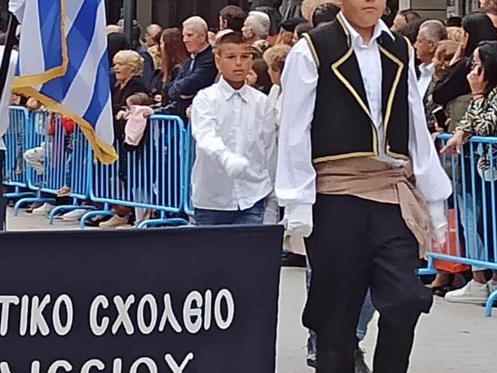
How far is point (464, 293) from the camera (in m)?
13.391
